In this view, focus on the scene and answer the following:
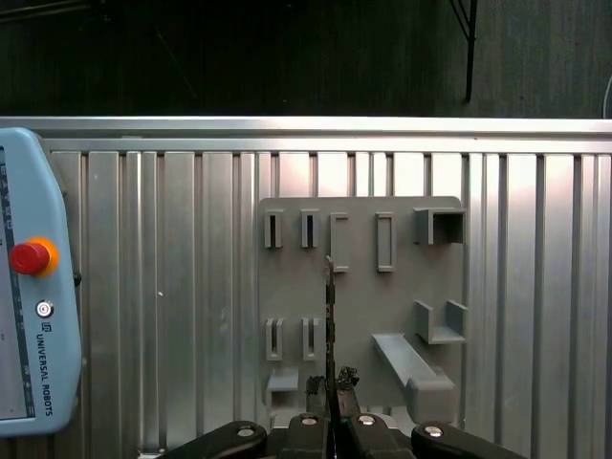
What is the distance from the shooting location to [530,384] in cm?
39.6

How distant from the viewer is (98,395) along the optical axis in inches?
15.64

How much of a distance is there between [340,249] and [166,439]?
273 millimetres

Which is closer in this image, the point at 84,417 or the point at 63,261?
the point at 63,261

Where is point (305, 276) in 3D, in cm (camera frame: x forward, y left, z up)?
(38.7, -0.1, -4.3)

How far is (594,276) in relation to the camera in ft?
1.298

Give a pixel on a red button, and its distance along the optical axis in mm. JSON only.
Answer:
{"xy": [30, 257], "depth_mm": 334}

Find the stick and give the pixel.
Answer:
[329,305]

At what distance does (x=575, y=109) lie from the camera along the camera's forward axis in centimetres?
120.0

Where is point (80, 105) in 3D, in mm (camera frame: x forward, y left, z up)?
(1205, 719, 414)

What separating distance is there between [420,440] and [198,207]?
335 millimetres

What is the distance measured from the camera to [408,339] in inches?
15.30

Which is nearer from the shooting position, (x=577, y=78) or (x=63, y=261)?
(x=63, y=261)

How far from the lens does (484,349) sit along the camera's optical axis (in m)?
0.395

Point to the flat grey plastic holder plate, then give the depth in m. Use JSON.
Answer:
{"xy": [359, 305], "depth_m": 0.387}

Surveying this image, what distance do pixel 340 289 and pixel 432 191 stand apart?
13.9cm

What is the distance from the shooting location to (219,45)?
1201 mm

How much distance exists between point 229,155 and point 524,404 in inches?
15.97

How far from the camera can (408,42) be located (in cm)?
119.6

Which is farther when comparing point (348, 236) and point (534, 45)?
point (534, 45)
